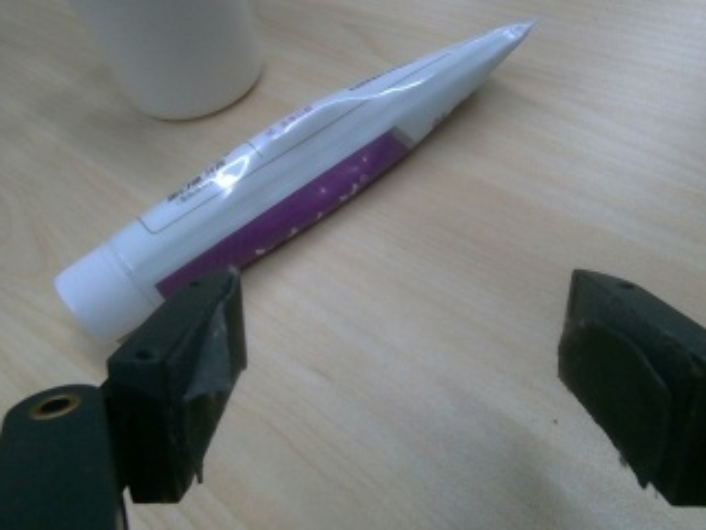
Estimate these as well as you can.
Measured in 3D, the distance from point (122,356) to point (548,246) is 137 mm.
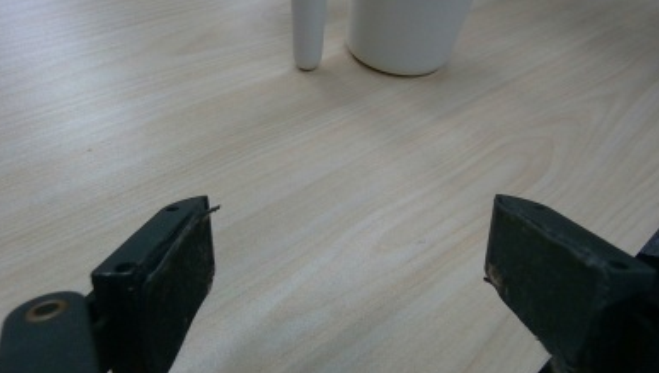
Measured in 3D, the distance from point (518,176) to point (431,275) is 78 mm.
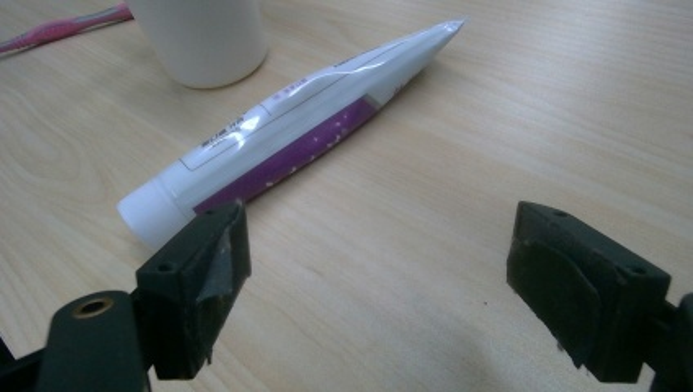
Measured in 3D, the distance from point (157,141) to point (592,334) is 215 mm.
